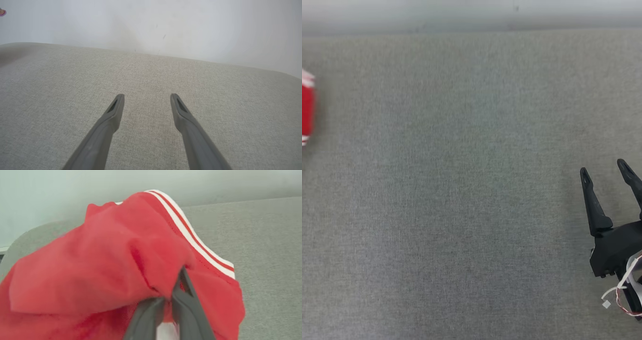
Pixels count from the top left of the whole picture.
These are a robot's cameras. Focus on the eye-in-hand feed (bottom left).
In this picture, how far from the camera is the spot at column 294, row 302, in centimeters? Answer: 22.9 cm
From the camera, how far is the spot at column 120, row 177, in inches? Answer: 16.0 in
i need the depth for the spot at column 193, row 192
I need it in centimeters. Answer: 44.4 cm
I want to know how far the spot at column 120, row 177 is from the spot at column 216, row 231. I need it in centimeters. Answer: 23.8 cm
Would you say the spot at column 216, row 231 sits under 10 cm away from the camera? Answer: no
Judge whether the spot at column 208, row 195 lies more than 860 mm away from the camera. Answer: no
